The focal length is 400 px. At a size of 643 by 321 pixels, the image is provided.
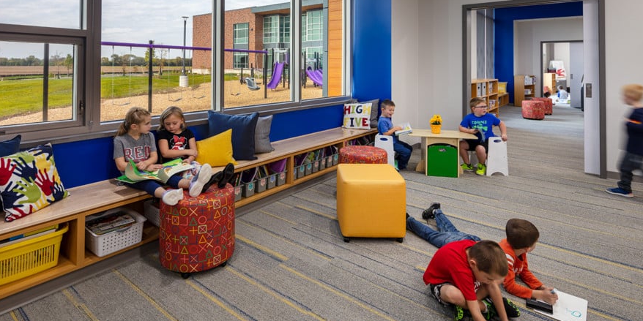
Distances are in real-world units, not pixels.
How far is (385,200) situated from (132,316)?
1.80 meters

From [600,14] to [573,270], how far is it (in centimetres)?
373

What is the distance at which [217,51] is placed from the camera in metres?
4.04

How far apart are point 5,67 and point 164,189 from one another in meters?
1.36

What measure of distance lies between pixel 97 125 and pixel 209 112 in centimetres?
105

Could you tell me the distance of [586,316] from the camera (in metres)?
2.16

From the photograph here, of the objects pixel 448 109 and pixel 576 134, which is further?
pixel 576 134

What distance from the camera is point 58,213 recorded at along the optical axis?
2290 mm

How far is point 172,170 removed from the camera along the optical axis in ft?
9.30

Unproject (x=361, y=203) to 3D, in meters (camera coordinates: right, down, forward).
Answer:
(0.29, 0.32, 2.99)

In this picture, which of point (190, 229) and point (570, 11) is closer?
point (190, 229)

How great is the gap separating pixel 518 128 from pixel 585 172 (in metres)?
4.53

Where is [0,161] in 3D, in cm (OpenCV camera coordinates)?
(-179, 0, 218)

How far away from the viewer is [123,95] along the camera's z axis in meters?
3.62

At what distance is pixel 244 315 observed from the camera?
2146mm

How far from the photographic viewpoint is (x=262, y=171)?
13.3ft

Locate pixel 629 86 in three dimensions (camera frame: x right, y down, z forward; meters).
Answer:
(2.99, -0.72, 3.99)

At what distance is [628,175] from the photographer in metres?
4.18

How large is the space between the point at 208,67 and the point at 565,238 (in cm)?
358

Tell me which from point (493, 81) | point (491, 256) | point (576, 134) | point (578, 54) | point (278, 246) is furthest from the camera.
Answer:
point (578, 54)

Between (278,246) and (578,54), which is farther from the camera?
(578,54)

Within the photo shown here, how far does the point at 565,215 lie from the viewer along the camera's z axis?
146 inches

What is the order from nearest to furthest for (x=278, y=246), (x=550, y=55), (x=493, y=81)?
1. (x=278, y=246)
2. (x=493, y=81)
3. (x=550, y=55)
